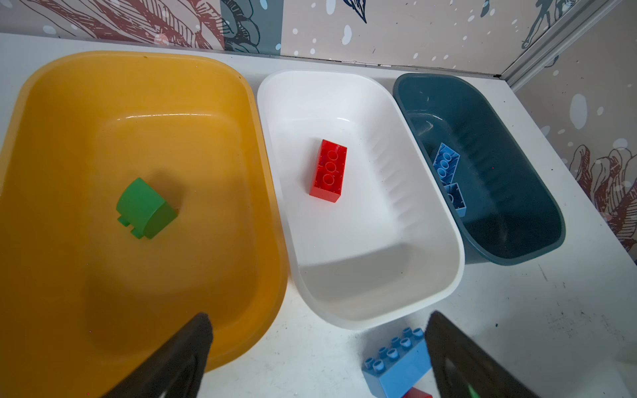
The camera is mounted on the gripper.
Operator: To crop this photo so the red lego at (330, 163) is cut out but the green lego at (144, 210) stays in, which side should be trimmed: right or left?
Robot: right
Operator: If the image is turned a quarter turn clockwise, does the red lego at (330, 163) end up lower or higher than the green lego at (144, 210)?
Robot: lower
